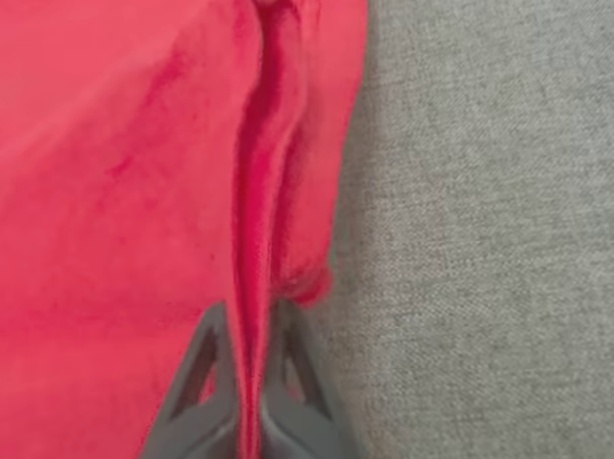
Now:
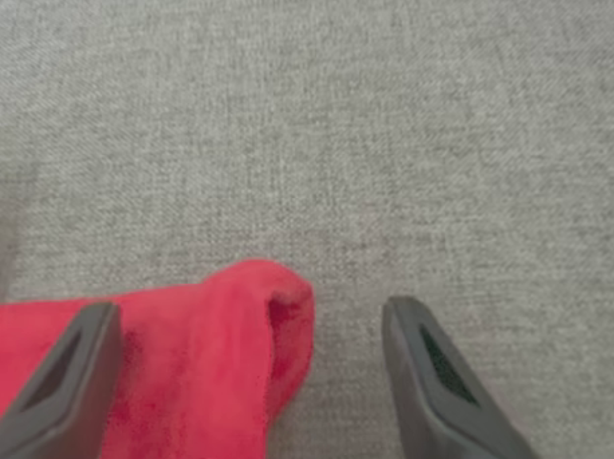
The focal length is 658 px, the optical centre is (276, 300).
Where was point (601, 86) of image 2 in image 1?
out of view
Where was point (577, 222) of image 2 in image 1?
out of view
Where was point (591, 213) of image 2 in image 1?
out of view
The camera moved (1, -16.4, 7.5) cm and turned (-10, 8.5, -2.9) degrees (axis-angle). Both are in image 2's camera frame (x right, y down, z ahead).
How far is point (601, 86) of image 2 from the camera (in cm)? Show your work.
Match in image 1: out of view, so can't triangulate
Depth ~ 13.2 cm
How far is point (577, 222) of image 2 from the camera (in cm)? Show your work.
Match in image 1: out of view, so can't triangulate
Depth ~ 11.9 cm
